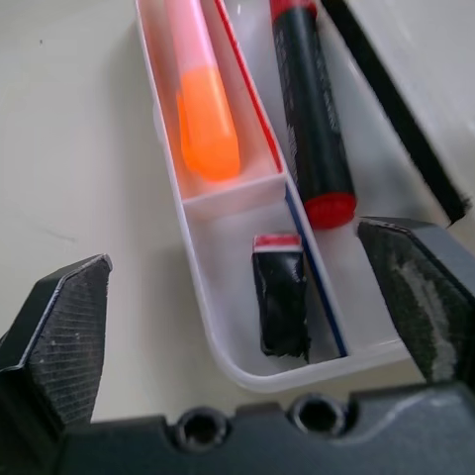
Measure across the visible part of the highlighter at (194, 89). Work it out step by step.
Real size ≈ 1.7 cm
Edge pixels: (177, 92), (223, 86)
Size in pixels = √((223 - 177)² + (92 - 86)²) = 46 px
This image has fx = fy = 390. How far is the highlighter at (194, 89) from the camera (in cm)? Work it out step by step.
Distance from the camera = focal length × real size / size in pixels = 390 × 1.7 / 46 = 14.4 cm
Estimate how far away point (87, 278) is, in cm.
8.8
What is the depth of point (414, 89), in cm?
13.9
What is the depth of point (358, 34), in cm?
15.3
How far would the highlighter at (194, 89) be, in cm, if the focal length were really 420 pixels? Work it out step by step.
Distance from the camera = focal length × real size / size in pixels = 420 × 1.7 / 46 = 15.5 cm
